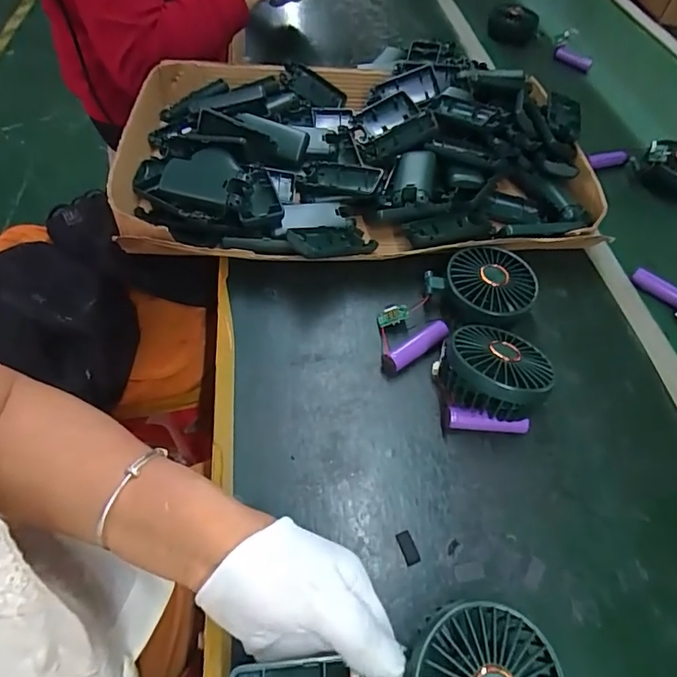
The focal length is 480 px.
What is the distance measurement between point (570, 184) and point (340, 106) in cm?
31.6

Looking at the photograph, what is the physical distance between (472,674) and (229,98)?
2.014ft

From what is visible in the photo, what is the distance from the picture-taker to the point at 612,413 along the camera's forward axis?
42.4 cm

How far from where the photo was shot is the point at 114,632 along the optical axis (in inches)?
15.62

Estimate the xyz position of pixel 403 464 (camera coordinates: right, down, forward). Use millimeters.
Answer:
(53, 100, 396)

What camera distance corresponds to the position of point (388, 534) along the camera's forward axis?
36.8 centimetres

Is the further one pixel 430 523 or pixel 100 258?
pixel 100 258

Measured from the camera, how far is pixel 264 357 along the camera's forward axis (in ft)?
1.476

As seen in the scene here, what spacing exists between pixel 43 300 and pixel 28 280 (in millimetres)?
34

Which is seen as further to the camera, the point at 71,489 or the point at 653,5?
the point at 653,5

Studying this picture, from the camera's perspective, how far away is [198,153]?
20.16 inches

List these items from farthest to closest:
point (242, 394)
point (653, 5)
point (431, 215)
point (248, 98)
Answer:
1. point (653, 5)
2. point (248, 98)
3. point (431, 215)
4. point (242, 394)

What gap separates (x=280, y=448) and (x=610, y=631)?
0.261 m

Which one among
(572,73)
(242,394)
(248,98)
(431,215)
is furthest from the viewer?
(572,73)

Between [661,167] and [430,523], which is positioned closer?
[430,523]

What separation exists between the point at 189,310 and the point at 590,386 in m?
0.479

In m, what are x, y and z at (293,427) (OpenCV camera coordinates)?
(-0.036, 0.072, 0.406)

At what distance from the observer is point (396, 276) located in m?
0.494

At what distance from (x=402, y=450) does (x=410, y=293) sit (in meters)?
0.168

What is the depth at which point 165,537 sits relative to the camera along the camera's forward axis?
1.002ft

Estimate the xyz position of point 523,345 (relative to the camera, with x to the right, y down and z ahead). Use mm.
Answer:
(159, 6, 411)

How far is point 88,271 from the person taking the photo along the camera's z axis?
0.607m

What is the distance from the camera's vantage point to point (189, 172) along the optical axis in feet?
1.620
